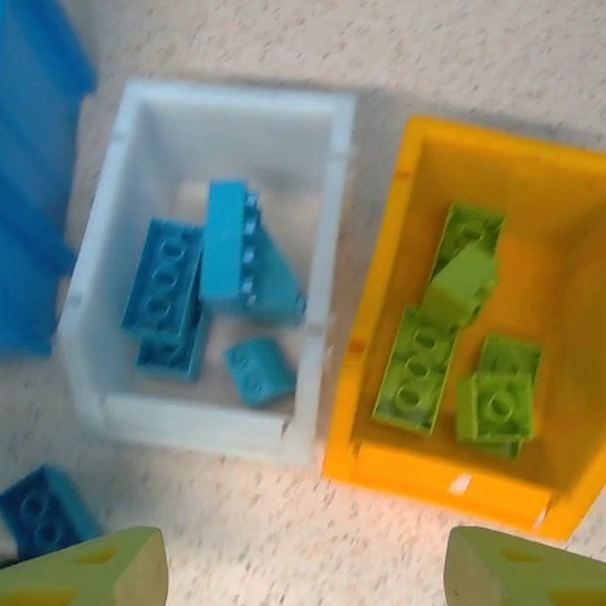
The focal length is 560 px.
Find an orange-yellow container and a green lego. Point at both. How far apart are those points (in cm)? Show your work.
Orange-yellow container: pixel (575, 206), depth ≈ 29.1 cm
Green lego: pixel (407, 405), depth ≈ 29.1 cm
Difference in the image plane ≈ 13.7 cm
Depth difference = 29.1 - 29.1 = 0.0 cm
Total distance = sqrt(difference in the image plane^2 + depth difference^2) = sqrt(13.7^2 + 0.0^2) = 13.7 cm
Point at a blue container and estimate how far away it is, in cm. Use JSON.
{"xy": [20, 60], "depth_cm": 29.3}
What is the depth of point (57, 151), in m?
0.344
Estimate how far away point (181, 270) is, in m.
0.298
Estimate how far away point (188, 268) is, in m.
0.298
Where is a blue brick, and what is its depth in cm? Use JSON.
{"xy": [46, 516], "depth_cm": 28.4}
